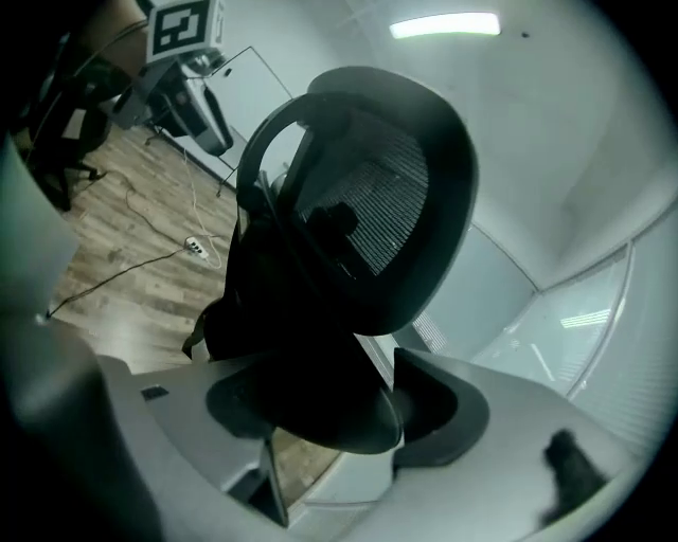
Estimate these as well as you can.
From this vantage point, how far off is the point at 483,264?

Roughly 1.45 m.

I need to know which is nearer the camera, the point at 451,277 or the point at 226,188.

The point at 451,277.

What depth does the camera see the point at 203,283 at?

Roughly 1.02 m.

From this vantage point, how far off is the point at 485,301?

Roughly 1.33 m.

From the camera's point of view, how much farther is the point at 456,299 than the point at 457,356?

Roughly 0.20 m.

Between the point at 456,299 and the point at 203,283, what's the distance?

Roughly 2.34 m.

